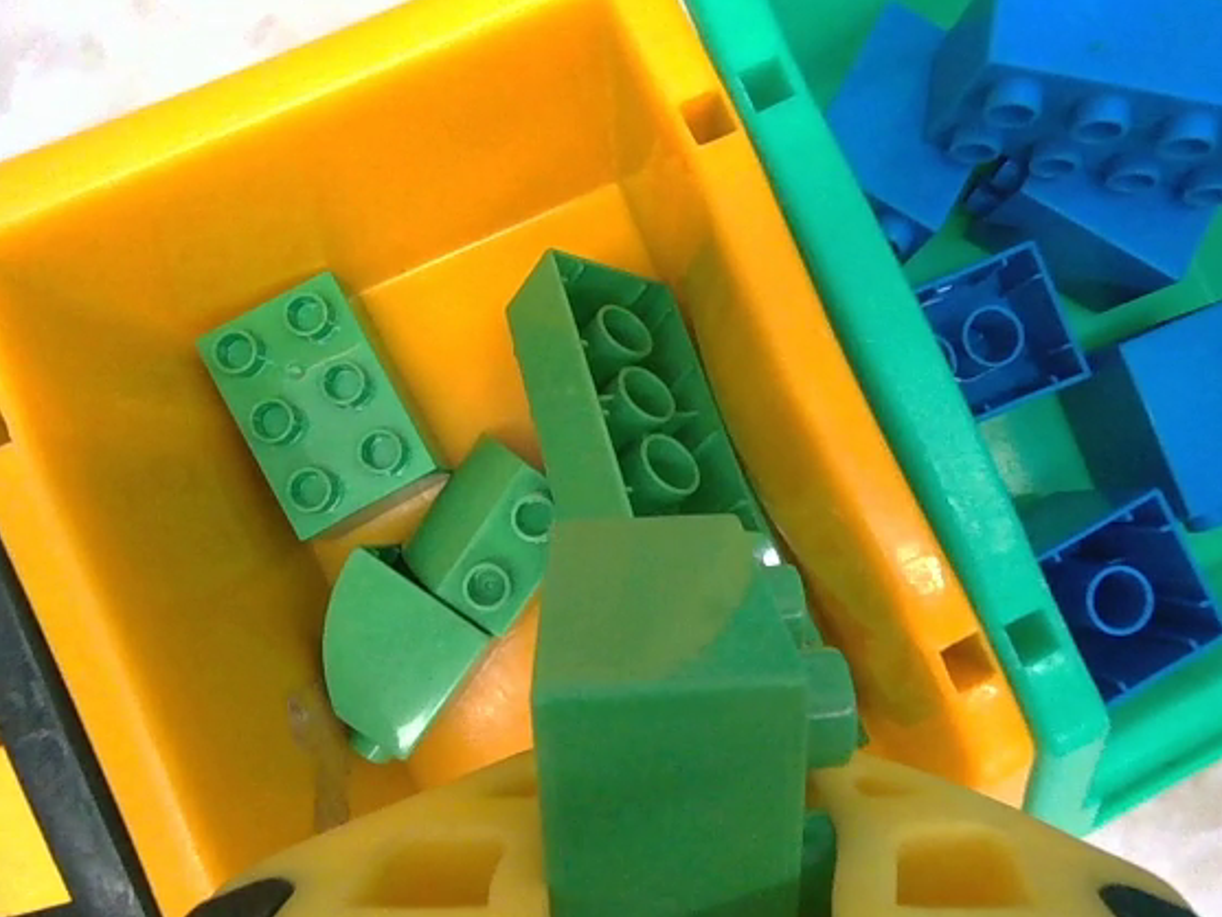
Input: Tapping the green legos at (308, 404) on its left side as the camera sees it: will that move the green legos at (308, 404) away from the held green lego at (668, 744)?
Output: No
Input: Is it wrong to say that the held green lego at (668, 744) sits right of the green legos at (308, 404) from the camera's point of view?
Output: No
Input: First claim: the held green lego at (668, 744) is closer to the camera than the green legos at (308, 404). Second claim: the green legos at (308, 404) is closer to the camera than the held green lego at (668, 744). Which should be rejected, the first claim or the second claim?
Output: The second claim
